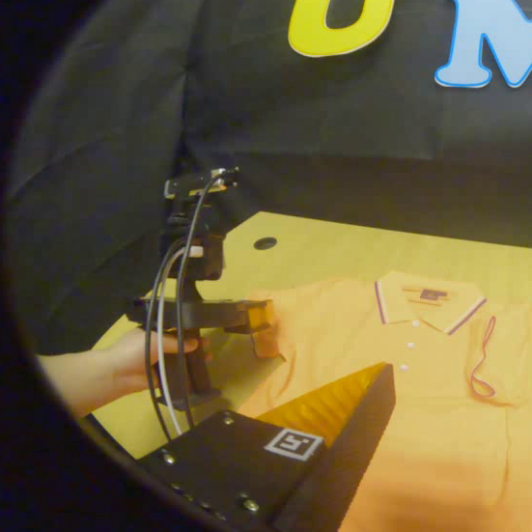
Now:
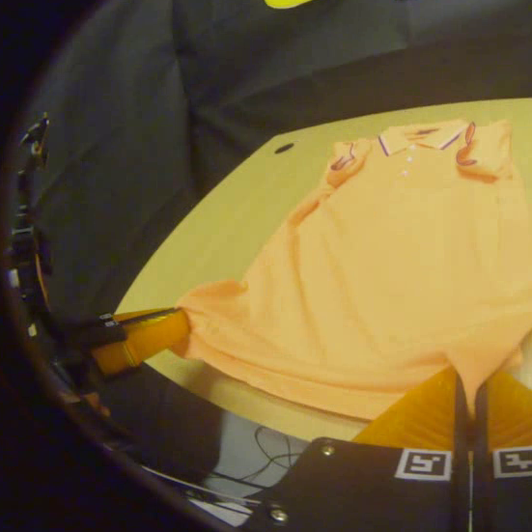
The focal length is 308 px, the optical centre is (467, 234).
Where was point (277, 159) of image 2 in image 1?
[258, 258]
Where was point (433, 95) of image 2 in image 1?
[445, 221]
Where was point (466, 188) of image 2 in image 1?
[473, 409]
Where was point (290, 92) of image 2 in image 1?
[286, 166]
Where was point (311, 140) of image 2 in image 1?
[297, 244]
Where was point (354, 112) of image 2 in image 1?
[352, 215]
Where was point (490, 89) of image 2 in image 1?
[511, 229]
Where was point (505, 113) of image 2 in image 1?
[524, 273]
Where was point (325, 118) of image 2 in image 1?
[318, 210]
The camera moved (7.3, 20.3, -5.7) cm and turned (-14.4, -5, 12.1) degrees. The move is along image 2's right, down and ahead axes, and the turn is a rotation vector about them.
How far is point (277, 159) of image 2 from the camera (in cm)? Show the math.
In image 1: (258, 258)
Lens distortion: too large to triangulate
Depth: about 59.1 cm
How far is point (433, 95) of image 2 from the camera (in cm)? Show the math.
In image 1: (445, 221)
Lens distortion: too large to triangulate
Depth: about 68.7 cm
